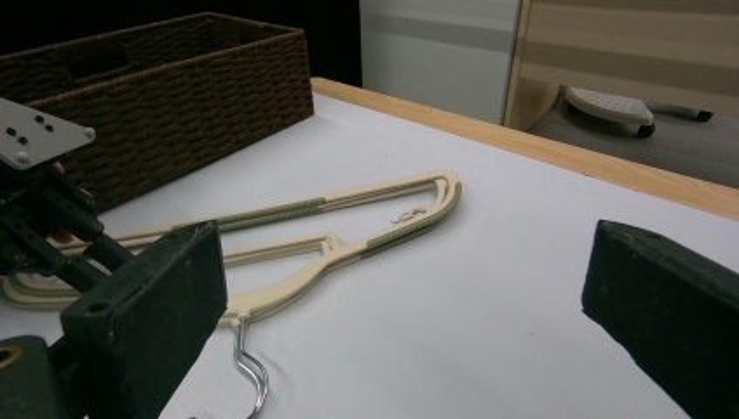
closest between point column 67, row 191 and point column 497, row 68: Point column 67, row 191.
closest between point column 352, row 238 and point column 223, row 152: Point column 352, row 238.
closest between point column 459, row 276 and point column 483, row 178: Point column 459, row 276.
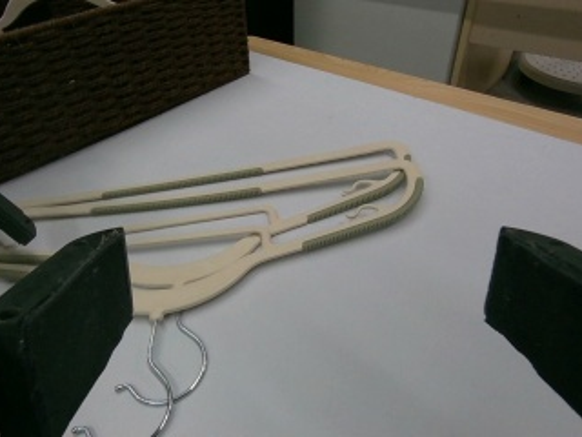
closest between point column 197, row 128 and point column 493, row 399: Point column 493, row 399.
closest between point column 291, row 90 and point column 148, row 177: Point column 148, row 177.
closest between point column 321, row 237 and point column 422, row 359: Point column 422, row 359.
